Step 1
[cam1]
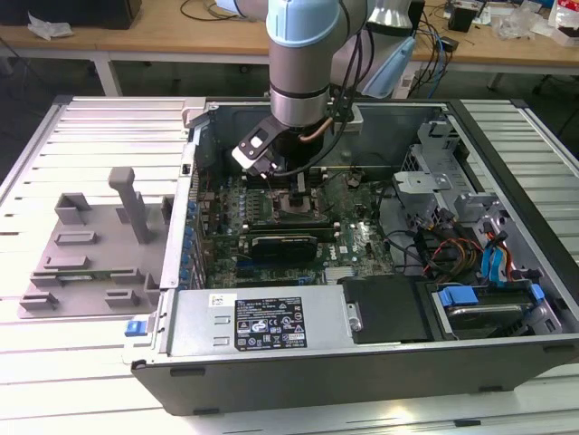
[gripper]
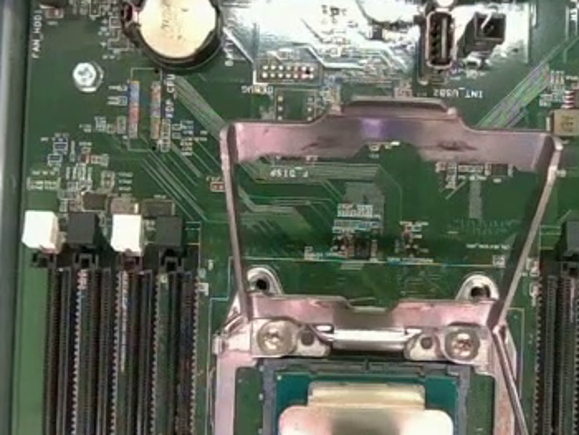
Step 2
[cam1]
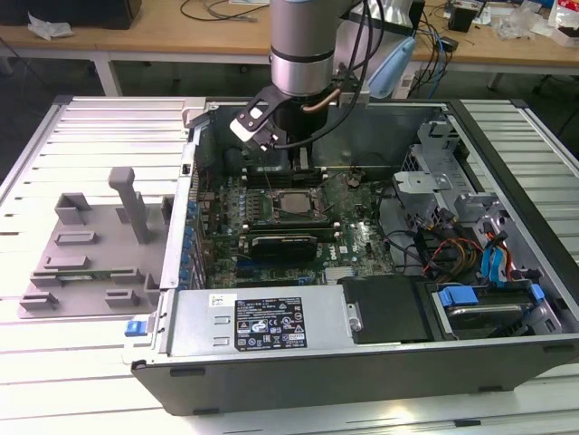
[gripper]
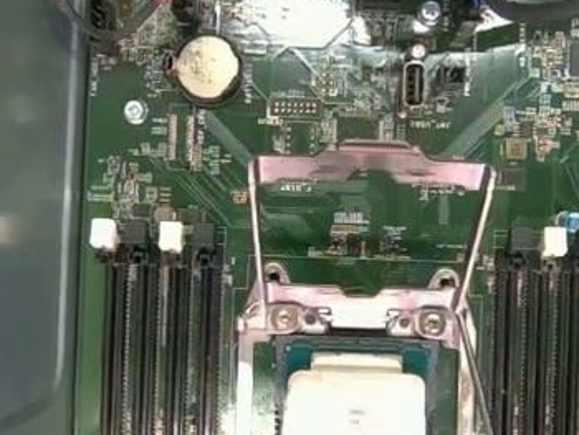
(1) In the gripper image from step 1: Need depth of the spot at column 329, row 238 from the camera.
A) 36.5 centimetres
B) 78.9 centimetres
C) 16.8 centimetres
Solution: C)
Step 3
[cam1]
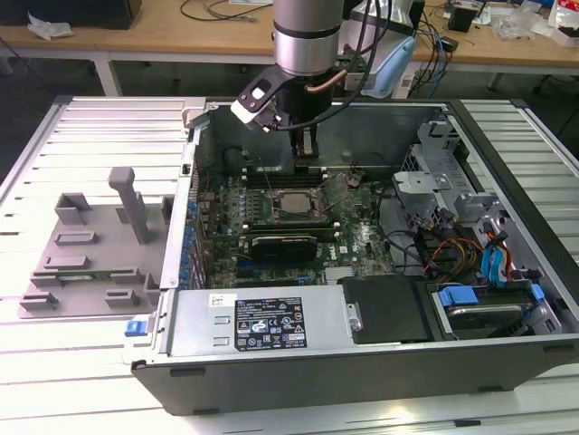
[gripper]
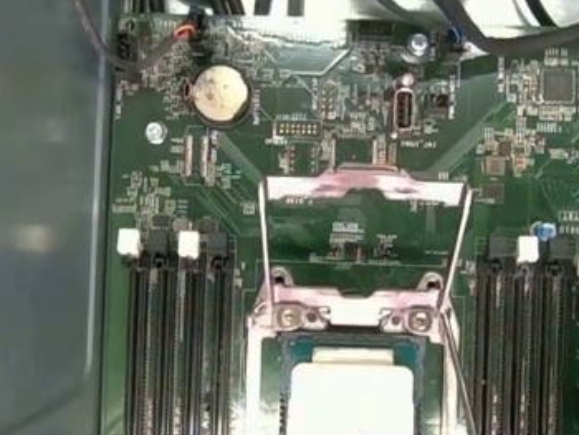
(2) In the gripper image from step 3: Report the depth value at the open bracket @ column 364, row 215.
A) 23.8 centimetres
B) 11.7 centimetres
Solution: A)
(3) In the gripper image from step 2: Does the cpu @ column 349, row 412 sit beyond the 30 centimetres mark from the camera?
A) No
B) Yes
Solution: A)
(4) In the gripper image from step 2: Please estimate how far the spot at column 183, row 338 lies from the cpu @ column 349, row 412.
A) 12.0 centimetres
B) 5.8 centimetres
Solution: B)
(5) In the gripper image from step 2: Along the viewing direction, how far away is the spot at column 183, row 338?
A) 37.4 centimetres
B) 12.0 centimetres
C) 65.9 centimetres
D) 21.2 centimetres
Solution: D)
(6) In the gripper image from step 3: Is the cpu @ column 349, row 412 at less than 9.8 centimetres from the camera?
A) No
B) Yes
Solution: A)
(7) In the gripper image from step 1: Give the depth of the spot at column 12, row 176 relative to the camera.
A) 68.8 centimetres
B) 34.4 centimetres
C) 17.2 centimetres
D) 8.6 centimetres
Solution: C)
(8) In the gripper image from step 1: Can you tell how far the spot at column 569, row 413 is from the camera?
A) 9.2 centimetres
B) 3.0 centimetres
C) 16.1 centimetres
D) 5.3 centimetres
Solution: C)
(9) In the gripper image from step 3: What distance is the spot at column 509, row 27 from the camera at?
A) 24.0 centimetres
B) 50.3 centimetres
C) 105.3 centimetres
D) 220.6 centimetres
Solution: A)
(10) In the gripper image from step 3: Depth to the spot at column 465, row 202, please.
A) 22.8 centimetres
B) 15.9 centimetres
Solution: A)
